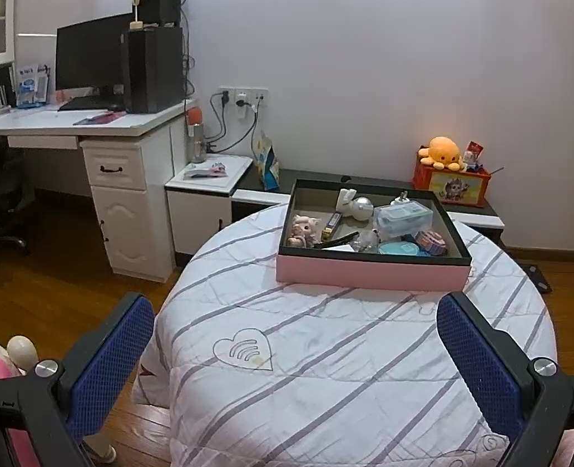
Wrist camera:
Q1. which one closer to camera, the orange plush toy near (444, 155) or the doll near (304, 228)?
A1. That's the doll.

Q2. Measure the straight-line distance from the spot at pixel (499, 185) to the monitor near (91, 54). Give it in cm.
A2. I get 220 cm.

Q3. between the monitor near (91, 54) and the striped white cloth near (327, 364) which is further from camera
A3. The monitor is farther.

Q4. How much distance separates the camera from the spot at pixel (176, 186) in cm?
A4. Somewhere near 139 cm.

Q5. How far off is the spot at pixel (499, 185) from whoever took this picture in cm?
A5. I'd say 153 cm.

Q6. Which is nearer to us in this shot, the spot at pixel (405, 211) or the spot at pixel (153, 265)?
A6. The spot at pixel (405, 211) is nearer the lens.

